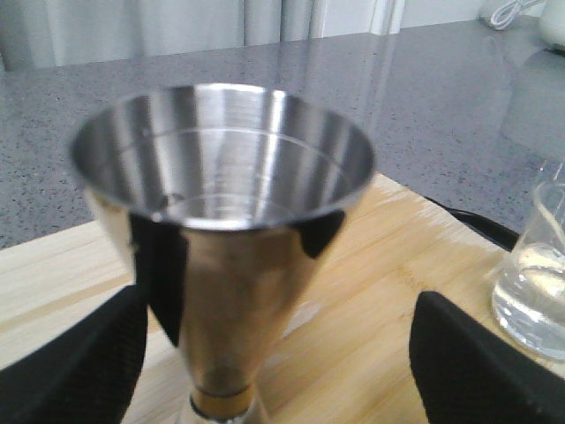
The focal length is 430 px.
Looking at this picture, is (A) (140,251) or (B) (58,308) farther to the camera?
(B) (58,308)

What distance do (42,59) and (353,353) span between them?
463 mm

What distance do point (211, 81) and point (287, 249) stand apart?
44.2 cm

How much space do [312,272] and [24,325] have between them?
14.3 centimetres

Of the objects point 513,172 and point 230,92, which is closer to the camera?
point 230,92

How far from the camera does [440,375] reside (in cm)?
9.7

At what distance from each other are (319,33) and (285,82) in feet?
0.781

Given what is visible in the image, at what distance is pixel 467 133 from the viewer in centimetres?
42.0

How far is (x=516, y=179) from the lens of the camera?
35.1 centimetres

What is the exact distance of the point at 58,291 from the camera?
7.40 inches

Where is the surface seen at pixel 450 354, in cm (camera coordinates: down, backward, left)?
(3.4, -9.3, -3.5)

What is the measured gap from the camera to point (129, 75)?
0.467 meters

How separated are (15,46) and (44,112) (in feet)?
0.462

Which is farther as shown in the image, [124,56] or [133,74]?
[124,56]

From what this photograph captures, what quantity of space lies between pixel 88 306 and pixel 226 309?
13.5cm

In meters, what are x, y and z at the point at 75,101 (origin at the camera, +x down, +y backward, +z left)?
(-0.085, -0.400, 0.189)

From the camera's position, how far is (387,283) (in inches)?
8.31

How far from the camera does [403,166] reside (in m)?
0.352

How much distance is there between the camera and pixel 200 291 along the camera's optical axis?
68 millimetres

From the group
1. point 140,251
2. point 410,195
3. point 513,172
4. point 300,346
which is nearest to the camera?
point 140,251

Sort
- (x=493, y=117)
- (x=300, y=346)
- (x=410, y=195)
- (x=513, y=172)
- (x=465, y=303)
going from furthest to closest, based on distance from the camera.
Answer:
1. (x=493, y=117)
2. (x=513, y=172)
3. (x=410, y=195)
4. (x=465, y=303)
5. (x=300, y=346)

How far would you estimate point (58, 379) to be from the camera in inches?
2.72

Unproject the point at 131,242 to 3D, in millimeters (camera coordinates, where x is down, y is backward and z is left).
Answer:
(7, -64, 22)
